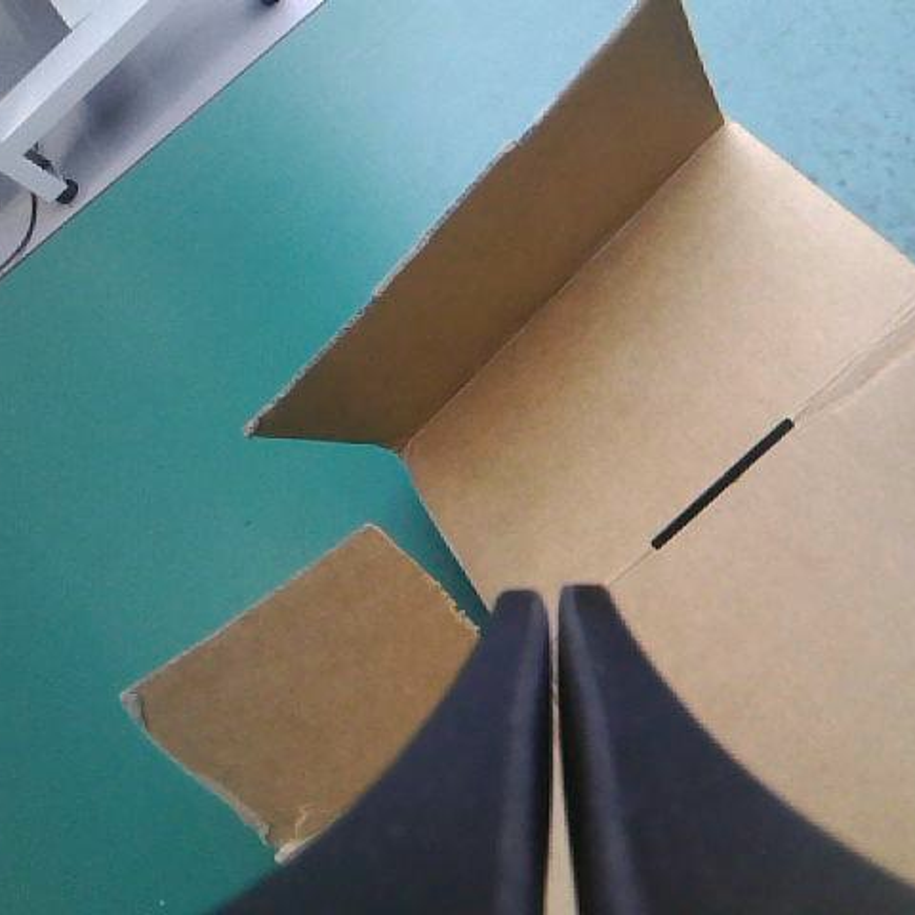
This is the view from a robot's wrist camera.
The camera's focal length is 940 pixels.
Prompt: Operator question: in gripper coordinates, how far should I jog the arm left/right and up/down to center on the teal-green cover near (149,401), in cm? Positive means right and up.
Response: [-18.6, -8.4]

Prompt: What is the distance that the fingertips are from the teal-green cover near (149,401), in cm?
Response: 38.5

